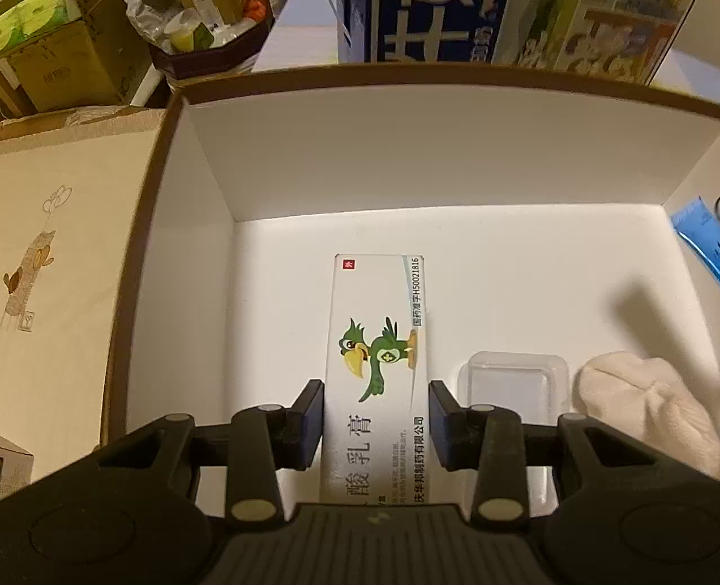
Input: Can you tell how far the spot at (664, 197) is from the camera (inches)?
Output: 10.6 inches
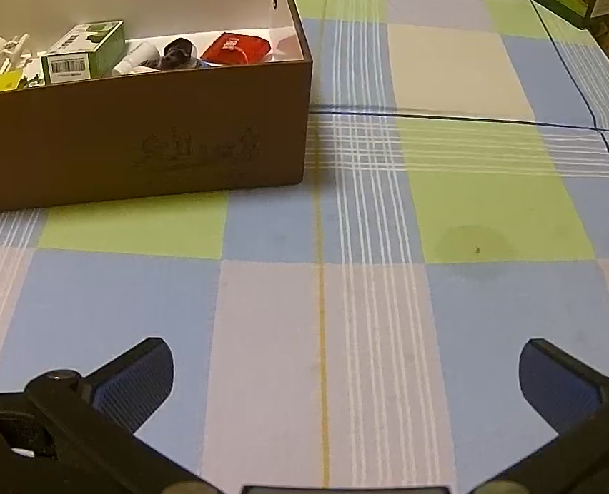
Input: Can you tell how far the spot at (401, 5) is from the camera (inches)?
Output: 24.4 inches
